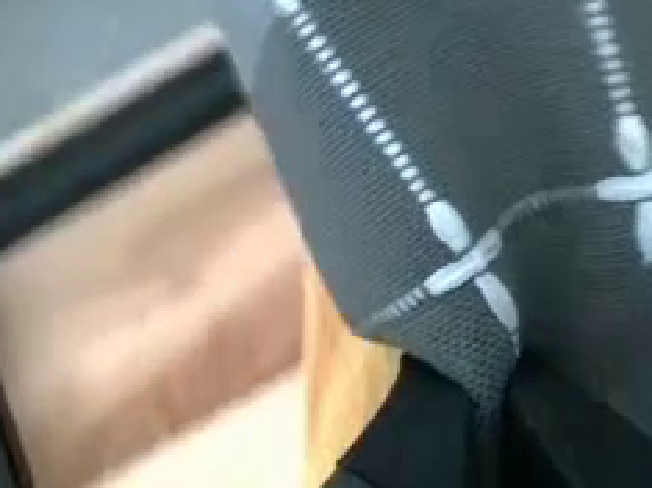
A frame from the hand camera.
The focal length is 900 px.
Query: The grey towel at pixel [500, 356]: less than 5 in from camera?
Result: yes
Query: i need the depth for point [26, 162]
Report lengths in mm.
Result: about 335 mm
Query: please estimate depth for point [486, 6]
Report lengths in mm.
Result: about 98 mm
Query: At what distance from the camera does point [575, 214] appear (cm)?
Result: about 10.2 cm
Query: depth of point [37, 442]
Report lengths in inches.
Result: about 12.0 in
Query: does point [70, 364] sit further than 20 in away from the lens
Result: no
